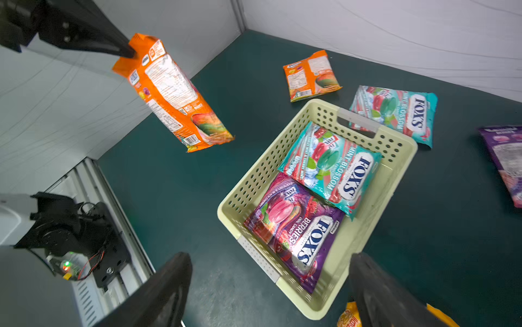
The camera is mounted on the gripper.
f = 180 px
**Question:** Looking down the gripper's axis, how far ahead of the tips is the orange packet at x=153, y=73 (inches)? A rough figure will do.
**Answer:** 9 inches

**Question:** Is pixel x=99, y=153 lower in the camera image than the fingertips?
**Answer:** no

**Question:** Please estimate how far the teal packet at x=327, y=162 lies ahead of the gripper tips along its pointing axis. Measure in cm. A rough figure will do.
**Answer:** 25 centimeters

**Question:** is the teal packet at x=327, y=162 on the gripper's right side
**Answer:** yes

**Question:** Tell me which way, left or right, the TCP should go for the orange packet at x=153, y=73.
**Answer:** left

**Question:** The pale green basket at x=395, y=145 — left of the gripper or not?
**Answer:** no

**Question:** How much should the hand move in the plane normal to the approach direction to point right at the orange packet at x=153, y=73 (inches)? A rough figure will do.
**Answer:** left: 6 inches, up: 3 inches

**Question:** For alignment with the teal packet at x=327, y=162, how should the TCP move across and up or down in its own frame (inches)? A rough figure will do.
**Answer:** right: 5 inches, down: 3 inches

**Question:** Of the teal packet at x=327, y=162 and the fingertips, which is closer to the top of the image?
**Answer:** the teal packet at x=327, y=162

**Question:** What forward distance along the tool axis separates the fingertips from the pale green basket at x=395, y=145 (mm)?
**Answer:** 249 millimeters

